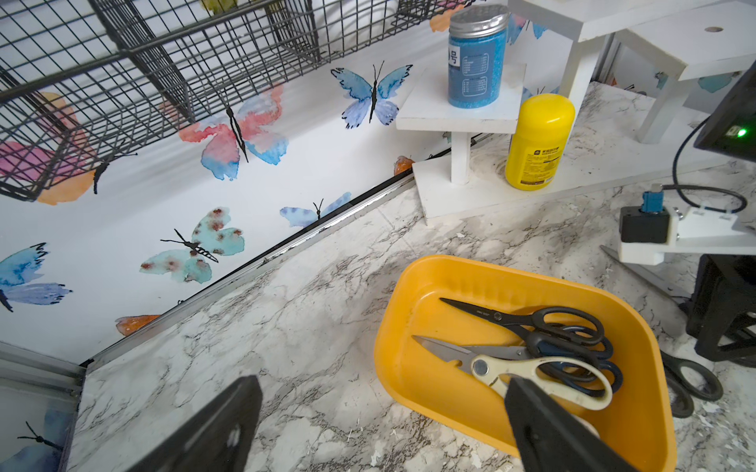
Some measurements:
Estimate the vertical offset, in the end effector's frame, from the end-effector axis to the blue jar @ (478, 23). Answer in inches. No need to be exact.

6in up.

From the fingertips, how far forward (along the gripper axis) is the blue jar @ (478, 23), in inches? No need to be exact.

11in.

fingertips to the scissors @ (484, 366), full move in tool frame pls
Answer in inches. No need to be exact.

5in right, 6in down, 6in forward.

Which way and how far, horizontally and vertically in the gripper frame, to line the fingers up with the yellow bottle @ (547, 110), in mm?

223mm right, 73mm up.

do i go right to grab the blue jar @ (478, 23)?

Yes.

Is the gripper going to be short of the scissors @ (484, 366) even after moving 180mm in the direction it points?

No.

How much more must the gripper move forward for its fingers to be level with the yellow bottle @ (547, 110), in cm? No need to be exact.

33cm.

